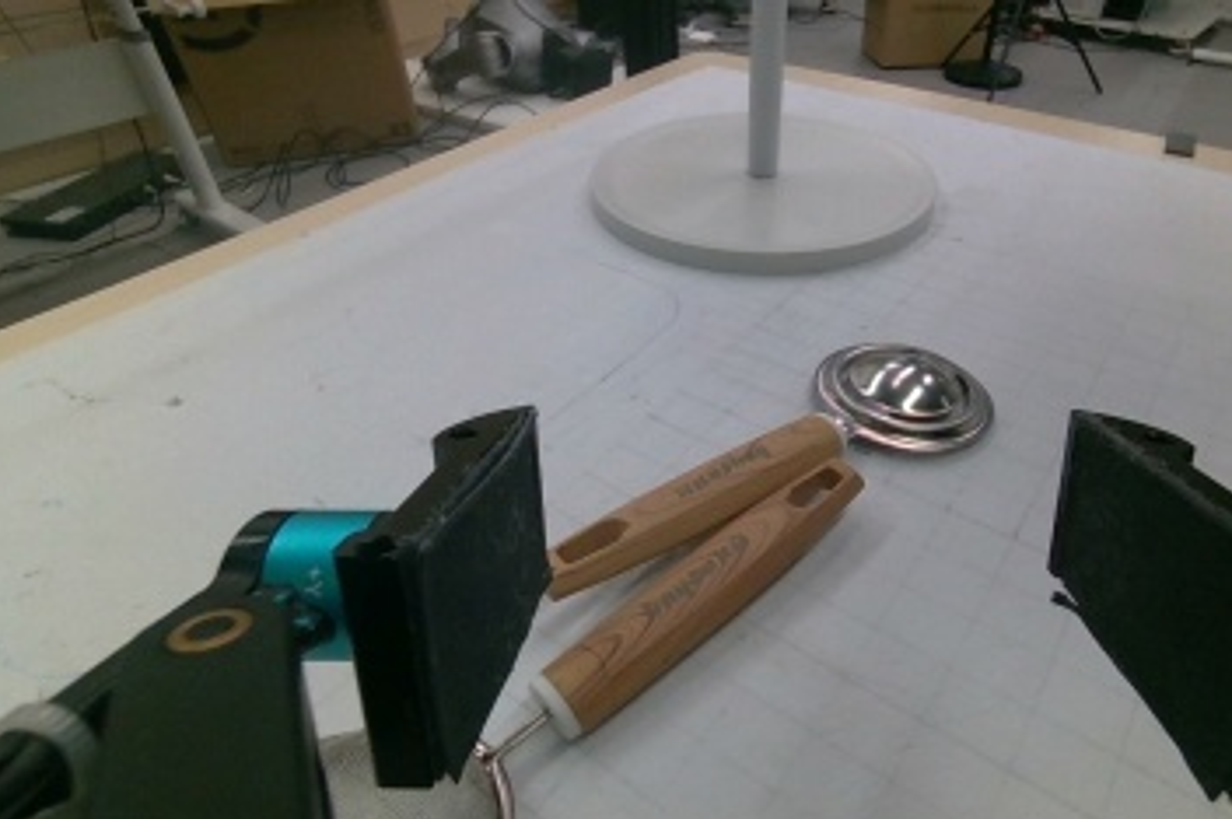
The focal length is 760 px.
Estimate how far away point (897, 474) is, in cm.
28.4
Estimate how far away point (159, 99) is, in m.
1.56
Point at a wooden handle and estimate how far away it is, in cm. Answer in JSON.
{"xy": [666, 516], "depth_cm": 23.6}
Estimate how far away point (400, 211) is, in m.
0.45
